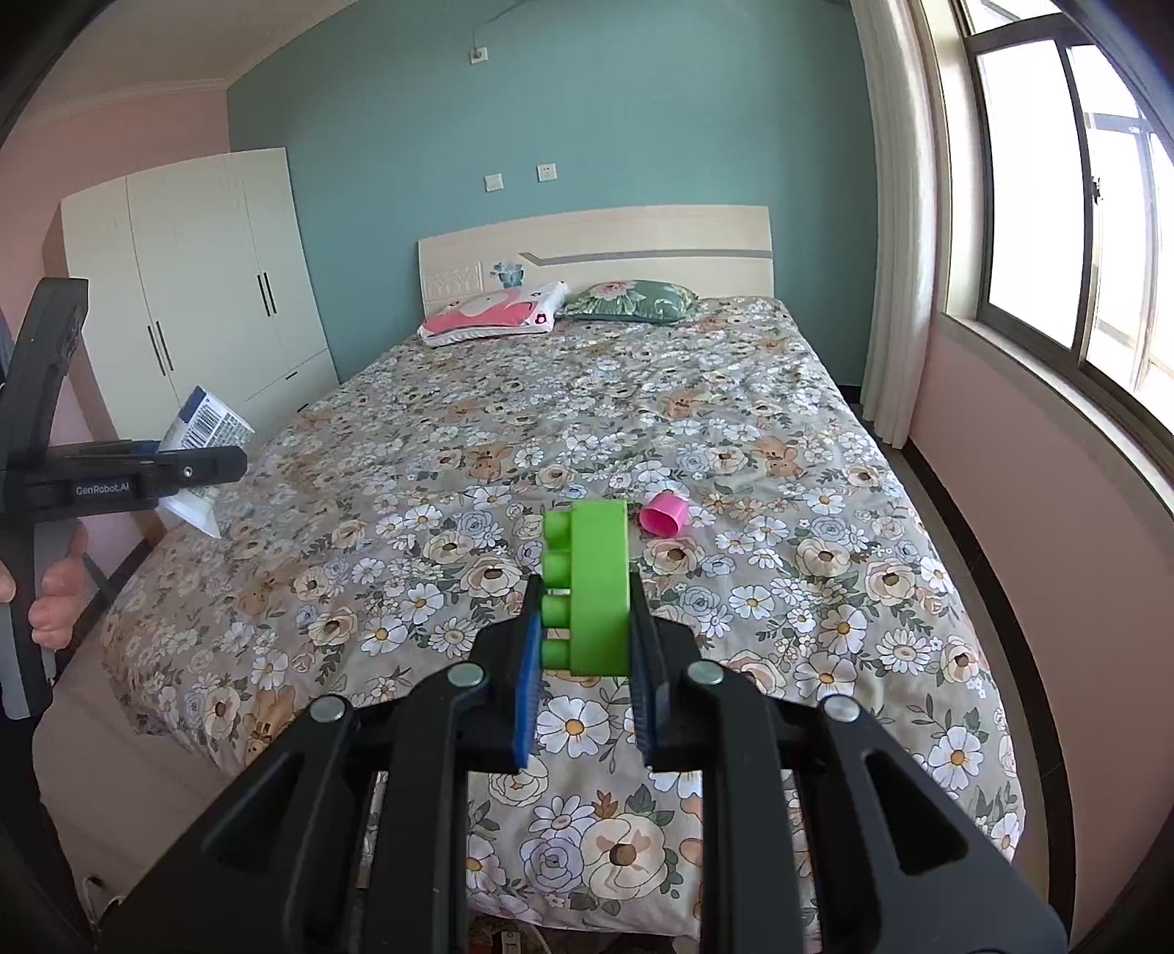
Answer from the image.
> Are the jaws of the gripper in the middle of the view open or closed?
Closed on an object
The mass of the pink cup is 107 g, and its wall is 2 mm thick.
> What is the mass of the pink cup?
107 g
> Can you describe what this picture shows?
A gripper holds a green toy brick in front of a bed with a floral cover, with a small pink cup lying on the bed, a second gripper holding a crumpled wrapper at the left, and a wardrobe and window in the room.
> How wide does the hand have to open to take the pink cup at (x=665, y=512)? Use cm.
about 8.1 cm
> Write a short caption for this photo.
Two grippers at work over a flowery bed in a bedroom with teal and pink walls.
